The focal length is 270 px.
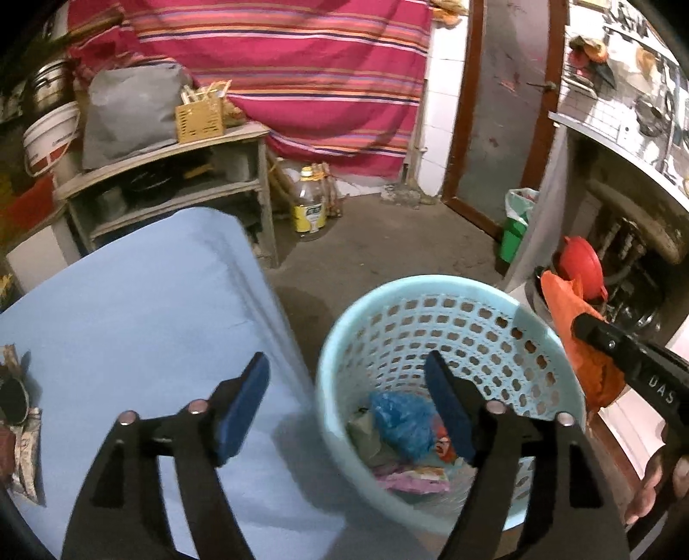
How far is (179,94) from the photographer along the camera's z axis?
56.4cm

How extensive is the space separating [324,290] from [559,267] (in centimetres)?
82.6

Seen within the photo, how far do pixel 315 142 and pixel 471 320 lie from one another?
1.212 meters

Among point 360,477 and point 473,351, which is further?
point 473,351

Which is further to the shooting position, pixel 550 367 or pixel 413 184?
pixel 413 184

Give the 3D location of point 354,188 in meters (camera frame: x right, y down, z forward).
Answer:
(0.054, -0.567, 1.511)

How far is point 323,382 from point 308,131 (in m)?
1.264

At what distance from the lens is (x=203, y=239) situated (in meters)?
0.328

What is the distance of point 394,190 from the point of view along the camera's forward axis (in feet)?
5.231

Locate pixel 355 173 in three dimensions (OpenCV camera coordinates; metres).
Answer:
(0.062, -0.633, 1.432)

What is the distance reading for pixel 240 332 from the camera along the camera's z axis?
0.225 m

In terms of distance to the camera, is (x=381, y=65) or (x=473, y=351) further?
(x=381, y=65)

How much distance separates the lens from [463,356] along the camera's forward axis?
31.4cm

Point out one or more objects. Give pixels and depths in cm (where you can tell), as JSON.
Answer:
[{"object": "blue-covered table", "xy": [129, 310], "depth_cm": 22.6}, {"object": "blue plastic bag", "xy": [403, 420], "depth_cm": 30.7}, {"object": "light blue perforated basket", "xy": [457, 310], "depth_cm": 28.5}, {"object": "oil bottle", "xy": [308, 207], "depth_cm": 111.8}, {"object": "dark scrap", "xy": [17, 409]}]

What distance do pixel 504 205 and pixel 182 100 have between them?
1.590m

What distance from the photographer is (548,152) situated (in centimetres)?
88.5

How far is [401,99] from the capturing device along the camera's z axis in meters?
1.193

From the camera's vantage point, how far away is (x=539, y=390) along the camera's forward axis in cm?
21.6
